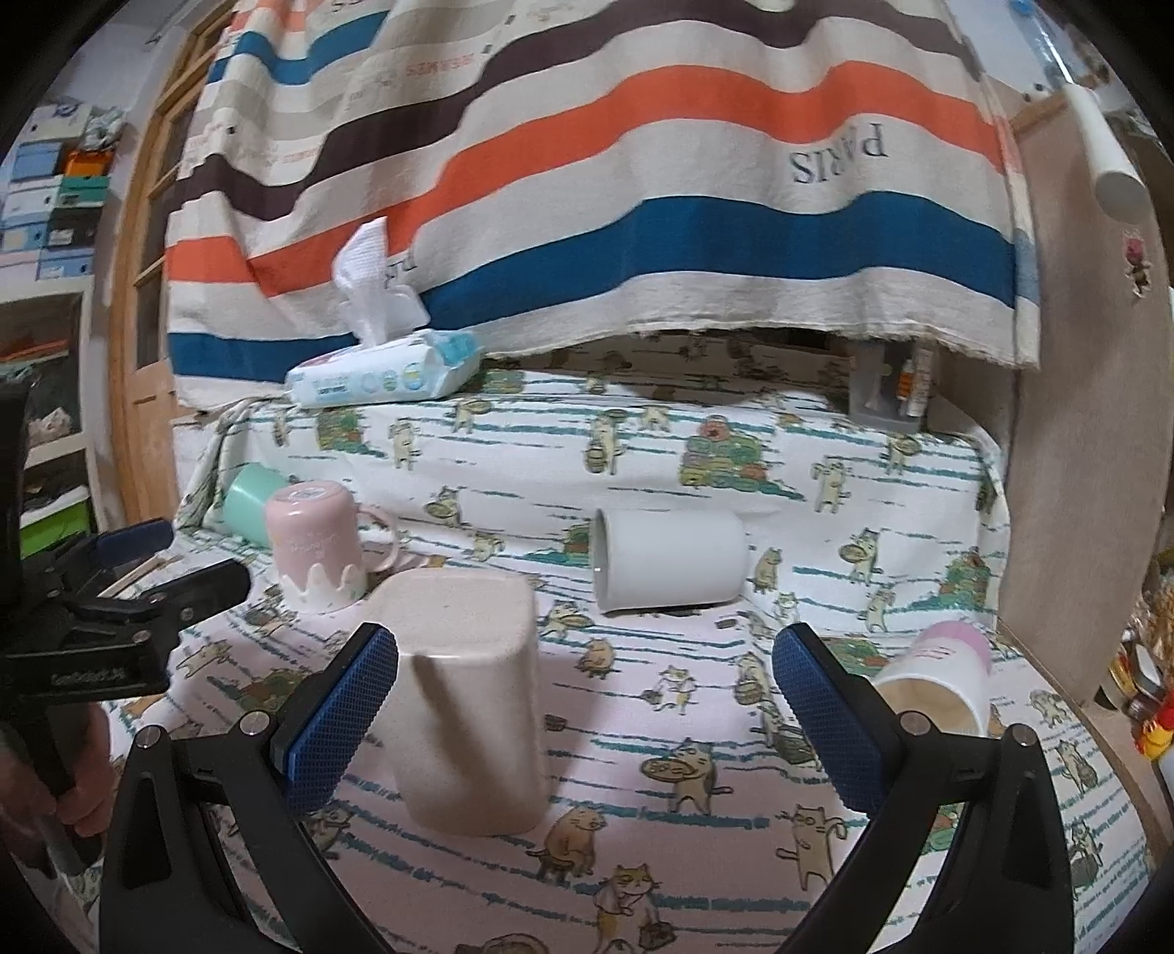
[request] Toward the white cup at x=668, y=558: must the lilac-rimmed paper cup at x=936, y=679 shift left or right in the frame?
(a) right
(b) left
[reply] (b)
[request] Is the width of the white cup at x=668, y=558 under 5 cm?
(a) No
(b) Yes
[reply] (a)
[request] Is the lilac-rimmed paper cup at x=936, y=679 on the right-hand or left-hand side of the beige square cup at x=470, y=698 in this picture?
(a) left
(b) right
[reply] (b)
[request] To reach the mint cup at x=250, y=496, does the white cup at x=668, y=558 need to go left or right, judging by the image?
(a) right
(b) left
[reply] (b)
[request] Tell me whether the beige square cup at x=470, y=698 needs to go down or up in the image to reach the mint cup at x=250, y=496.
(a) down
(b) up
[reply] (b)
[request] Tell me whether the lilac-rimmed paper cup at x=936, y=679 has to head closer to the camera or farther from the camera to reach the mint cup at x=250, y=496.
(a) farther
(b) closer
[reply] (a)
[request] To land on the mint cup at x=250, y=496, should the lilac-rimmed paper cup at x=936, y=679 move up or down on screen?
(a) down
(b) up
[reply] (b)
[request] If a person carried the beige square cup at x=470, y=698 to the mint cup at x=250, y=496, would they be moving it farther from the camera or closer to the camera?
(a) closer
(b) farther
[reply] (b)
